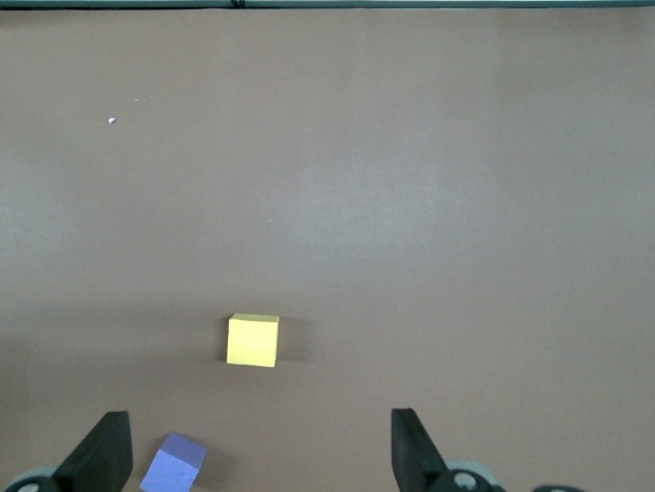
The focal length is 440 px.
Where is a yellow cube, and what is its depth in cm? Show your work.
Location: (251, 332)
Opposite edges: (250, 365), (254, 315)
Size in the image = √((254 − 250)² + (365 − 315)²) = 50 px
Real size ≈ 6.6 cm
Depth = focal length × real size / size in the image = 440 × 6.6 / 50 = 58.1 cm
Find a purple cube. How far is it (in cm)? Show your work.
Location: (175, 467)
Opposite edges: (155, 459), (193, 479)
Size in the image = √((193 − 155)² + (479 − 459)²) = 43 px
Real size ≈ 5.7 cm
Depth = focal length × real size / size in the image = 440 × 5.7 / 43 = 58.3 cm
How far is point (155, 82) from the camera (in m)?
0.633
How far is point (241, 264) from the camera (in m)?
0.635
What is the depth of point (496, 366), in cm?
63.2
